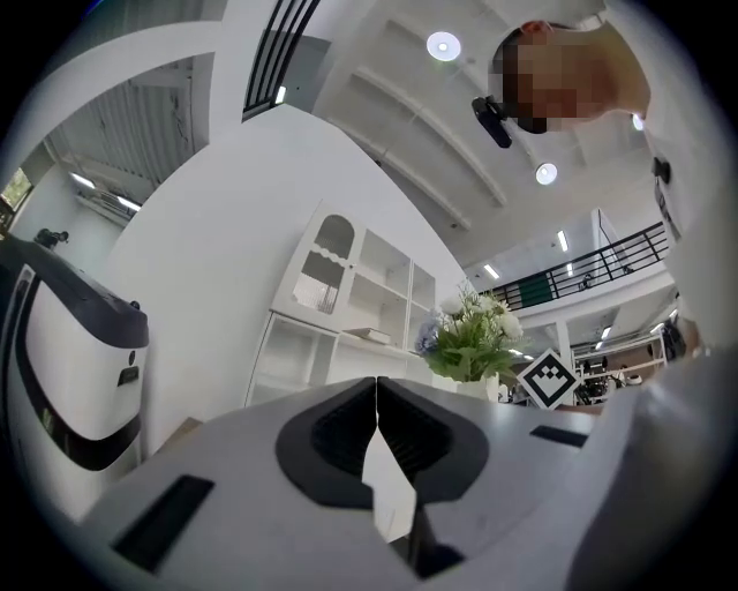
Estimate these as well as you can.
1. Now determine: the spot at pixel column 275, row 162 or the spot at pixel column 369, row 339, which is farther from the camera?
the spot at pixel column 275, row 162
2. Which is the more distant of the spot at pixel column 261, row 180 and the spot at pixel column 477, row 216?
the spot at pixel column 477, row 216
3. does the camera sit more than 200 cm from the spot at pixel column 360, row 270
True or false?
false
